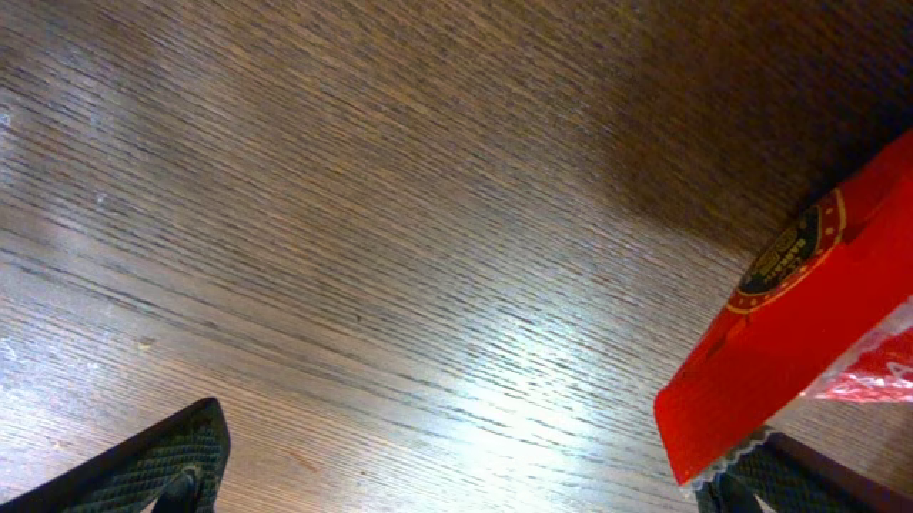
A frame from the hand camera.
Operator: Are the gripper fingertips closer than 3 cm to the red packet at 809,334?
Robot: no
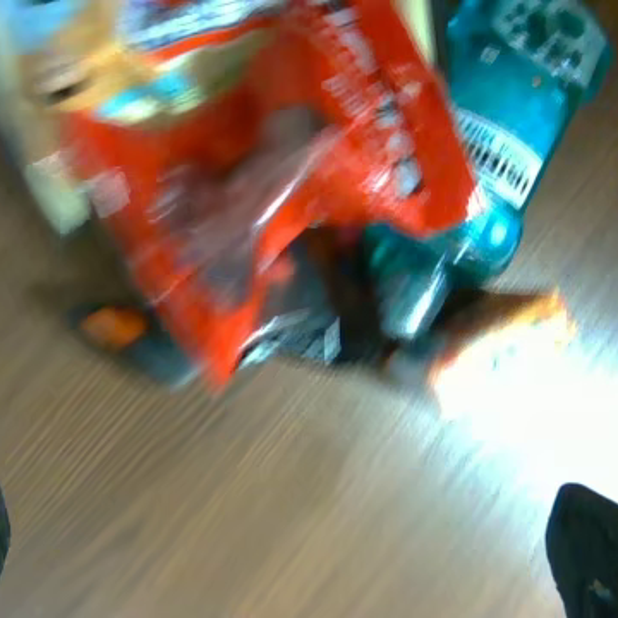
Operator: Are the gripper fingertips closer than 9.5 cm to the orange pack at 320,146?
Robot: no
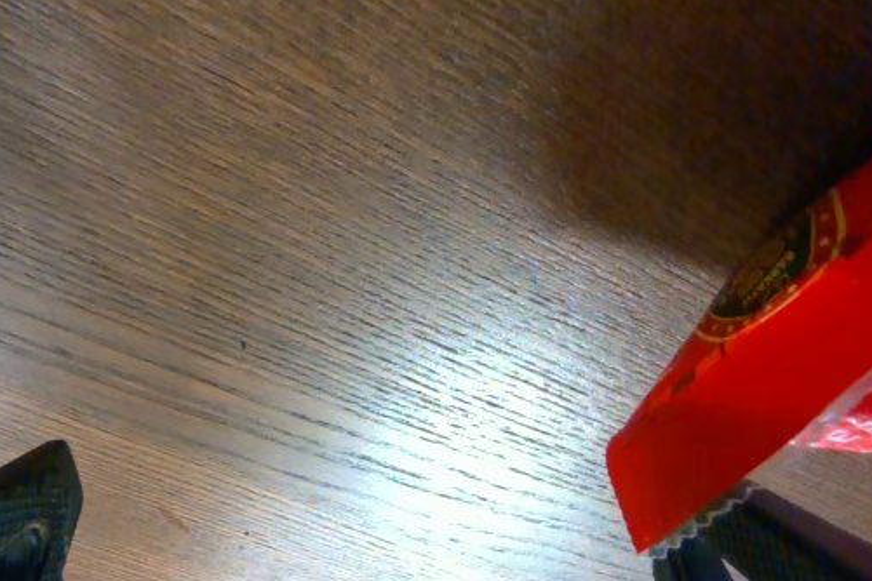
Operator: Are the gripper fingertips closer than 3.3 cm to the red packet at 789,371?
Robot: no
